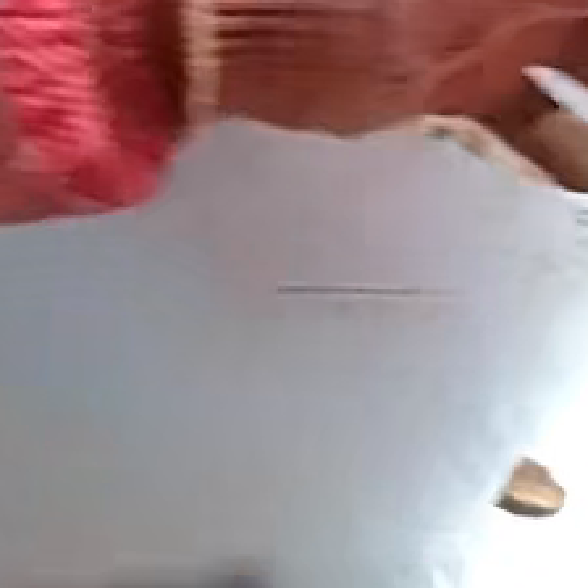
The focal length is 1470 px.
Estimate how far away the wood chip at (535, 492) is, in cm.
61.3
